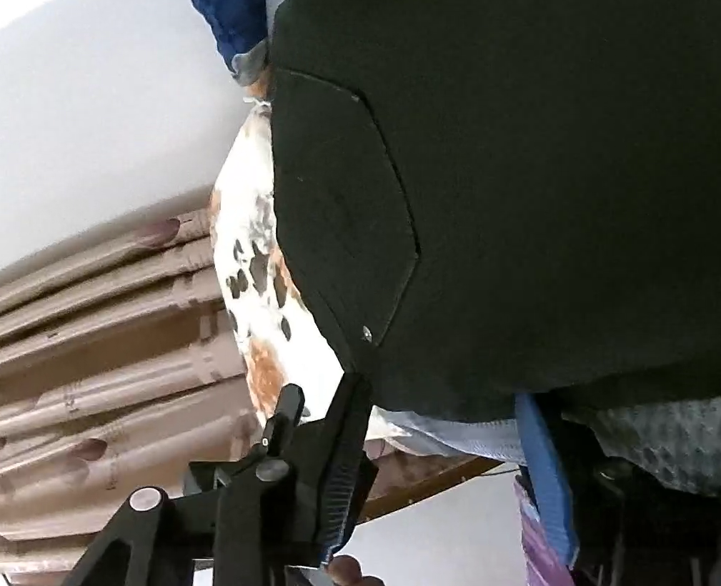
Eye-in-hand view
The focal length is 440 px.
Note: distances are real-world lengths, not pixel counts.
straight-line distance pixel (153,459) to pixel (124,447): 9.6 cm
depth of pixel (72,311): 102.7 cm
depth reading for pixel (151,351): 103.9 cm
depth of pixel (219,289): 105.1 cm
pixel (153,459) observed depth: 103.2 cm
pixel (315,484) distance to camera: 8.4 cm
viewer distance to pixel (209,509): 7.9 cm
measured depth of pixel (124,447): 103.1 cm
